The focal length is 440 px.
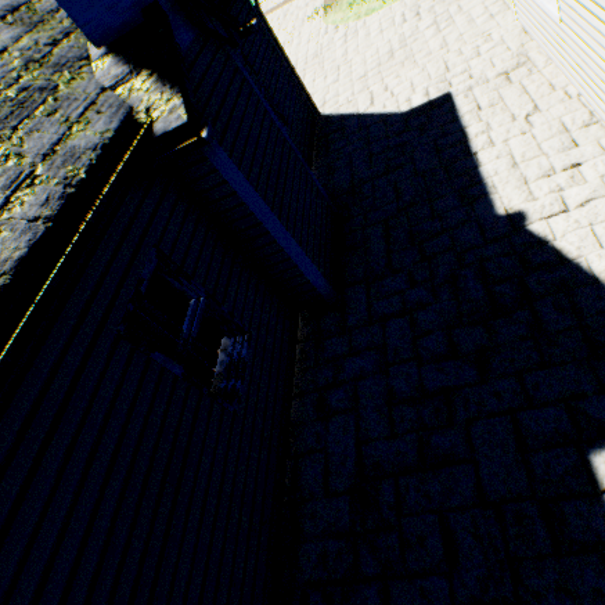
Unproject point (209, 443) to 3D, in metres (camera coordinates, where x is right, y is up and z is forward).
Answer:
(-0.81, -1.26, 4.28)

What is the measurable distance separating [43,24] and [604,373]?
22.5 feet

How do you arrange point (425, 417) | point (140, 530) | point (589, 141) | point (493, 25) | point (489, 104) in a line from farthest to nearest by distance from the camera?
1. point (493, 25)
2. point (489, 104)
3. point (589, 141)
4. point (425, 417)
5. point (140, 530)

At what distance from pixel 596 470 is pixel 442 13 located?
1117 cm

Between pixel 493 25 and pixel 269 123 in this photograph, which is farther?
pixel 493 25

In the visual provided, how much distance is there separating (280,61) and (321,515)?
865cm

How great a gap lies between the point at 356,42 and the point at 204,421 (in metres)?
11.9

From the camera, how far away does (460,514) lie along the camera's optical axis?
3.96 meters

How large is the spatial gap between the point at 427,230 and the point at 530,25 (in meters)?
4.96

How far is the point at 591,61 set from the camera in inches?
204

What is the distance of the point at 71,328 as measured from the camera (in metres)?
3.39

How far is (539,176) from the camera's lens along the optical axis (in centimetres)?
564

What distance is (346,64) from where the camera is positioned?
11443 millimetres

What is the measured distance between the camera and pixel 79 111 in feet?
13.2

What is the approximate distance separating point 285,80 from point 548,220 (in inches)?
254

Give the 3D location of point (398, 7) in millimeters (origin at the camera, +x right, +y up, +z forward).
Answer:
(2851, 8743, 12128)

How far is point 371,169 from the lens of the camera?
784 cm

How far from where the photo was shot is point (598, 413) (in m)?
3.76

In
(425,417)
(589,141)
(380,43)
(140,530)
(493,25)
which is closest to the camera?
(140,530)

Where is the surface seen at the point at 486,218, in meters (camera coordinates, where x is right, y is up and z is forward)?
(2.53, 1.16, 5.72)

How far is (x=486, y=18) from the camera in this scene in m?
9.02

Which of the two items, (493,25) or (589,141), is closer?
(589,141)

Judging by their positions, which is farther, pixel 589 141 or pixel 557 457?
pixel 589 141
